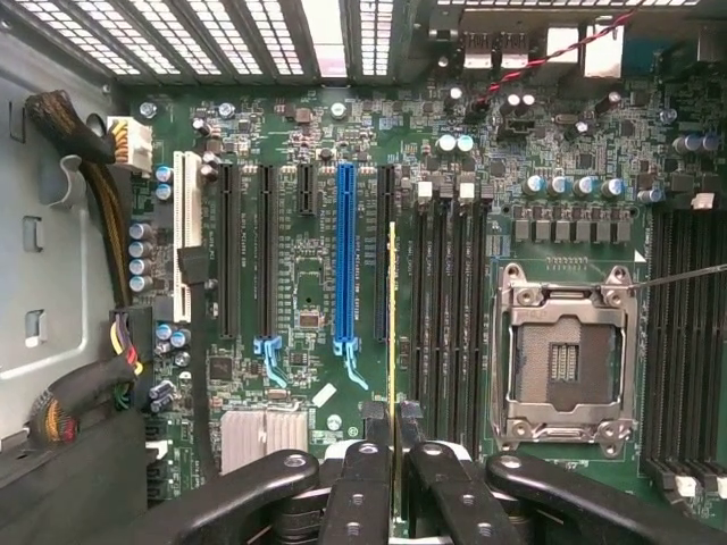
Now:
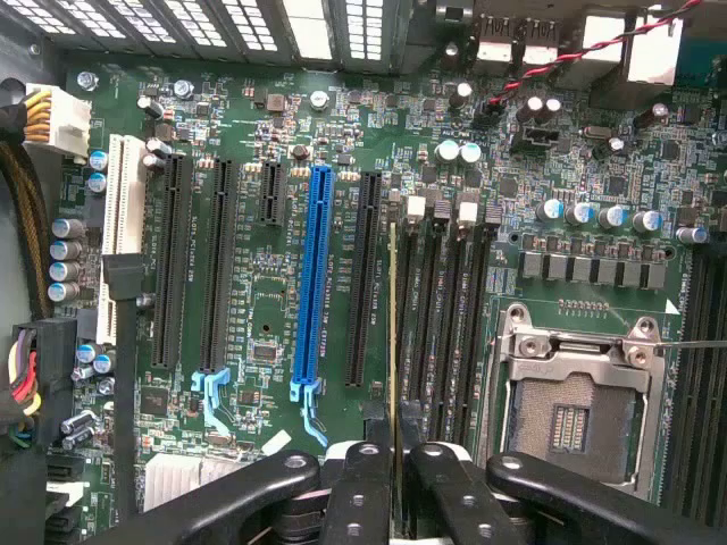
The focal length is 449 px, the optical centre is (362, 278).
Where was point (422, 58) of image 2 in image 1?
[419, 70]
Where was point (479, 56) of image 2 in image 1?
[466, 65]
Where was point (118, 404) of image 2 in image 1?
[194, 371]
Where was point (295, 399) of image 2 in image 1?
[339, 353]
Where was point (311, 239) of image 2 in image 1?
[342, 224]
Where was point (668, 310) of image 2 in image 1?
[636, 259]
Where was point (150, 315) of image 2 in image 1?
[212, 297]
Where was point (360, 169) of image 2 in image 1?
[376, 164]
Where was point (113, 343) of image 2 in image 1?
[188, 320]
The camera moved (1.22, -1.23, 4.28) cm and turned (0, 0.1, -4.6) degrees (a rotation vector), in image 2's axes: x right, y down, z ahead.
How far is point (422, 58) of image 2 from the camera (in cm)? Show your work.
Match in image 1: (419, 70)
Lens distortion: small
Without the rotation = (419, 70) rotated by (0, -0.1, 4.6) degrees = (435, 75)
Parallax in y = 75 - 58 = 17 px
Pixels from centre = 75 - 278 = -203 px
Depth = (focal length × move down - pixels from centre × move ahead) / parallax = (449 × (-1.23) - (-203) × 4.28) / 17 = (-552.27 - (-868.84)) / 17 = 316.57 / 17 = 18.6 cm
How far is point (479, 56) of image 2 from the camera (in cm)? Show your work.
Match in image 1: (466, 65)
Lens distortion: small
Without the rotation = (466, 65) rotated by (0, -0.1, 4.6) degrees = (482, 74)
Parallax in y = 74 - 56 = 18 px
Pixels from centre = 74 - 278 = -204 px
Depth = (focal length × move down - pixels from centre × move ahead) / parallax = (449 × (-1.23) - (-204) × 4.28) / 18 = (-552.27 - (-873.12)) / 18 = 320.85 / 18 = 17.8 cm
